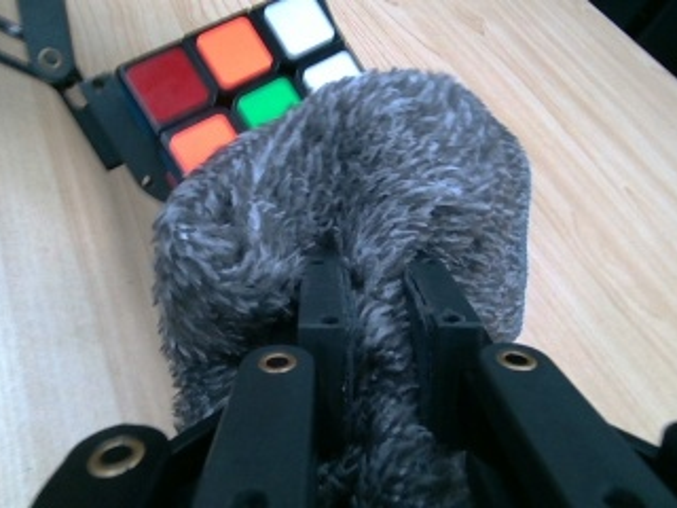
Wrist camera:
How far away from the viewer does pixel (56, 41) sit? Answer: Approximately 109 millimetres.
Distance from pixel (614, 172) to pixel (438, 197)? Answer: Approximately 289 millimetres.
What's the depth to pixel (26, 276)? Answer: Approximately 183 millimetres.
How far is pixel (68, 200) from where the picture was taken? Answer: Approximately 206 millimetres.
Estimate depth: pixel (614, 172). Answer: Approximately 325 millimetres.
